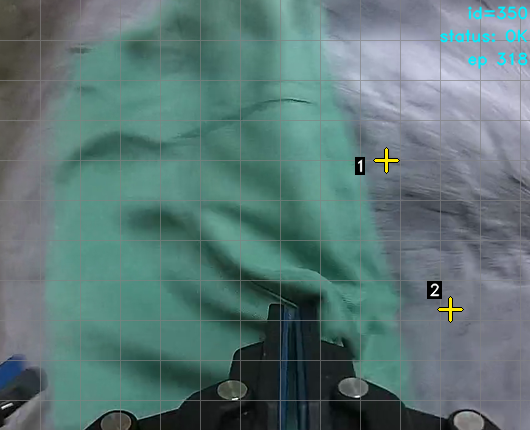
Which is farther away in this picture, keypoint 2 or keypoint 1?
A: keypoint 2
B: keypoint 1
B

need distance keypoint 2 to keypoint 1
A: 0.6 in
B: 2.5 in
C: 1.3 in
B

